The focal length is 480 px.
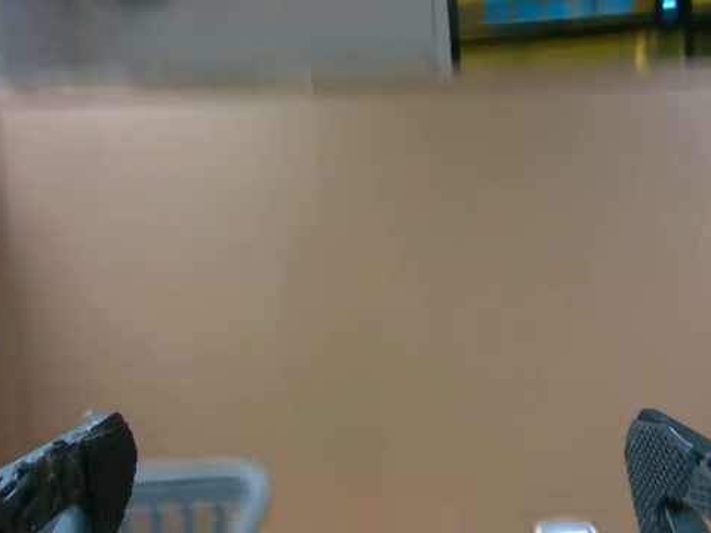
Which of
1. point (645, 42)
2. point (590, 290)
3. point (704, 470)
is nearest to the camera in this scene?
point (704, 470)

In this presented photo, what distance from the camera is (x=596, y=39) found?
2325 mm

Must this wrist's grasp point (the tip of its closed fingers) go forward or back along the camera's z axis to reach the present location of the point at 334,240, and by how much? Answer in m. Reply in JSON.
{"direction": "forward", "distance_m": 0.649}

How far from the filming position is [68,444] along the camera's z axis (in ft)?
0.261

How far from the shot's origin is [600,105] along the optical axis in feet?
2.409

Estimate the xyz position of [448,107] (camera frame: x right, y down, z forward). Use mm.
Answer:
(145, -249, 744)

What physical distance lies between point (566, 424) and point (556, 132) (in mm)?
459

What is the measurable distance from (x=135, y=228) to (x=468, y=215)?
512mm

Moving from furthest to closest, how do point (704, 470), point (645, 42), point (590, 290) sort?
point (645, 42), point (590, 290), point (704, 470)

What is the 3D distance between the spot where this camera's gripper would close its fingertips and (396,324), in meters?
0.651

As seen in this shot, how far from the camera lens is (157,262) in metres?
0.753

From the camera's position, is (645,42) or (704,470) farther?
(645,42)

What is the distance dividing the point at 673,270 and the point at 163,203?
31.41 inches

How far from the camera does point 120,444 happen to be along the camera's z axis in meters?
0.091

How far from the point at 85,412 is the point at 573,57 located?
253.4 cm

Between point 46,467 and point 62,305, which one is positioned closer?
point 46,467

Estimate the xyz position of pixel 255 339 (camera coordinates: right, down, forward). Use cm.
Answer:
(-15.2, 11.3, 74.9)

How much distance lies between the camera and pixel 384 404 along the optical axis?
74.3 cm

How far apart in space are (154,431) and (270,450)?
0.180 metres

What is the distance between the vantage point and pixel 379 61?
2.316m

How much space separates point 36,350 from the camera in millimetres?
759

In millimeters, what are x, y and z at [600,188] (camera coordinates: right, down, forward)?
(385, -122, 730)

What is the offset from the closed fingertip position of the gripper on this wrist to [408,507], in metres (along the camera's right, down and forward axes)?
(0.078, 0.343, 0.650)

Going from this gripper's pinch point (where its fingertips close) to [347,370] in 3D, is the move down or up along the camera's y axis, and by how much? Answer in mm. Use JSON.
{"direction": "down", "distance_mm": 127}

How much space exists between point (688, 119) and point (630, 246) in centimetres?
22.3

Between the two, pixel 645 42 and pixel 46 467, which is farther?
pixel 645 42

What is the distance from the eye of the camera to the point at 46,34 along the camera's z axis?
225.5 cm
